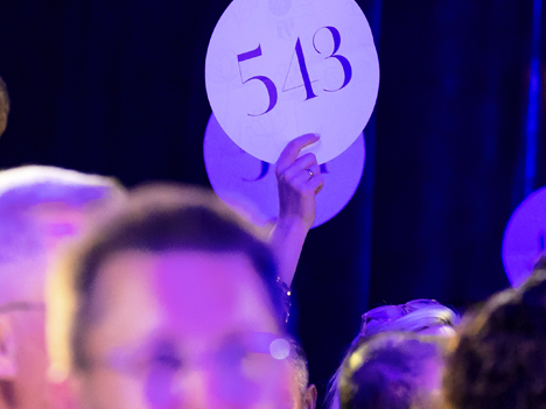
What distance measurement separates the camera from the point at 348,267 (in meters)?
8.79

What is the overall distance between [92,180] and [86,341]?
2.63 ft

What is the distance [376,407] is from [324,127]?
2.21m

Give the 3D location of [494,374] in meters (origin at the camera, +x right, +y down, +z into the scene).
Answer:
(0.24, 0.19, 2.95)

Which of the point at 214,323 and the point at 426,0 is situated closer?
the point at 214,323

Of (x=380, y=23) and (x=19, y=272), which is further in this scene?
(x=380, y=23)

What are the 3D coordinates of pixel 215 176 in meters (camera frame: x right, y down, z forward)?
(-0.15, -0.07, 7.04)

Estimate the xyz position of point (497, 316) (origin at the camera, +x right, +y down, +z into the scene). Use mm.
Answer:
(255, 127, 3024)

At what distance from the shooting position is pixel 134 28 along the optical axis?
8.77 meters

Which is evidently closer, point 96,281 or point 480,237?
point 96,281

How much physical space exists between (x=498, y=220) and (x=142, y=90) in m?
1.29

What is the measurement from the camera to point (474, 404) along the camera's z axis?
2985 mm

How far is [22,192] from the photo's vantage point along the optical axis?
9.03 feet

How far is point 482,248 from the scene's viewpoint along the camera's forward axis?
8.96 metres

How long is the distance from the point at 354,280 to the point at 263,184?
1.83 metres

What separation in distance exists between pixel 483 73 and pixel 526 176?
40cm

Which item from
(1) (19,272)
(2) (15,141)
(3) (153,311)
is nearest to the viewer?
(3) (153,311)

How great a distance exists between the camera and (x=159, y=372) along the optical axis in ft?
6.62

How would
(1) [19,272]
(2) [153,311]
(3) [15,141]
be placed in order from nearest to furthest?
(2) [153,311] < (1) [19,272] < (3) [15,141]

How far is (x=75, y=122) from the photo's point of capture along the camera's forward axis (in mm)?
8729

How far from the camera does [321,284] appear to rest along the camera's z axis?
880 cm

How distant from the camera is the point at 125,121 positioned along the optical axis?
878 centimetres

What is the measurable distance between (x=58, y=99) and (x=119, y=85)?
0.21m
